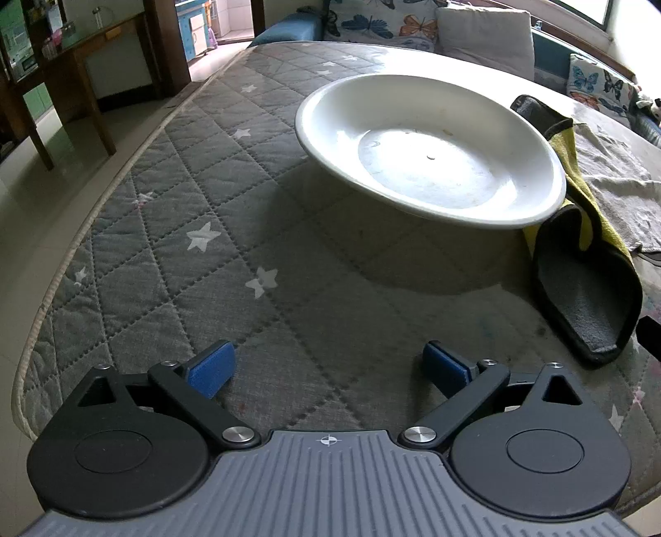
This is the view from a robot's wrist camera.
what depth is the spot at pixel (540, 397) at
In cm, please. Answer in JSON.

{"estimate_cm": 6.5}

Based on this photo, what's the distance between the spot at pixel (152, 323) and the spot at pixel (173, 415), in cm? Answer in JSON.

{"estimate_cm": 11.1}

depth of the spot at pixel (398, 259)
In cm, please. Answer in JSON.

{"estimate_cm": 19.2}

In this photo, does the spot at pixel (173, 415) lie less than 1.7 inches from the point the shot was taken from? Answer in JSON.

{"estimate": false}

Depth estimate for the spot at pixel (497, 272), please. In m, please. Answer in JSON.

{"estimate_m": 0.186}

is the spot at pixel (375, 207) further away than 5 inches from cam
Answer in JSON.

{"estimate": true}

